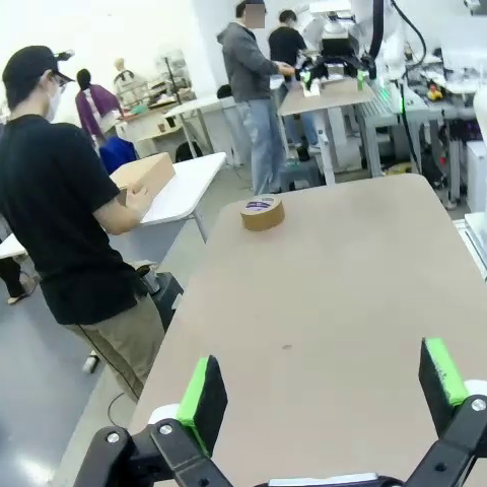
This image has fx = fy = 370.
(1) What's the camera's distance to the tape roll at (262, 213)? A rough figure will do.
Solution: approx. 89 centimetres
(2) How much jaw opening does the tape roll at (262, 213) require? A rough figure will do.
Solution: approx. 10 centimetres
